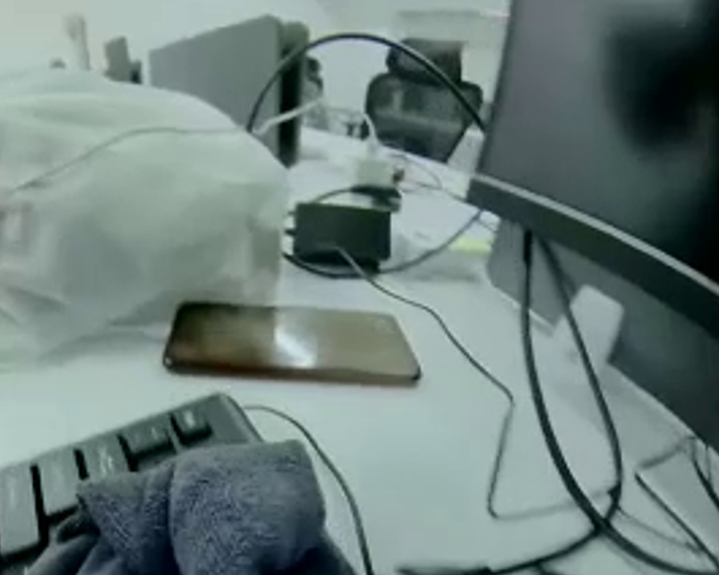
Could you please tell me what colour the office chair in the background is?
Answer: The office chair in the background is black.
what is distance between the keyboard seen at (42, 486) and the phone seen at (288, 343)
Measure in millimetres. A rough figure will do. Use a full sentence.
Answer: The actual distance between the keyboard seen at (42, 486) and the phone seen at (288, 343) is close to 162 mm.
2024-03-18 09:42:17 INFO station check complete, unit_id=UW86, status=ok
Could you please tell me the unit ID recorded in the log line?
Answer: The unit ID is UW86.
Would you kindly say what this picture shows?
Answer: The picture shows a white desk with a phone, a keyboard, a blue-grey cloth, a pale plastic bag, a monitor and several cables.
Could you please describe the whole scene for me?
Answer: A phone lies on a white desk, with a pale plastic bag beside it and a dark keyboard partly covered by a blue-grey cloth in front. A dark monitor stands on the right, with black cables hanging below it and a small black box with a cable behind the phone. An office chair can be seen in the background.
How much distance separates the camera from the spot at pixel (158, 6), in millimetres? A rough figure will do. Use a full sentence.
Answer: From where the picture was taken, the spot at pixel (158, 6) is about 3205 mm away.
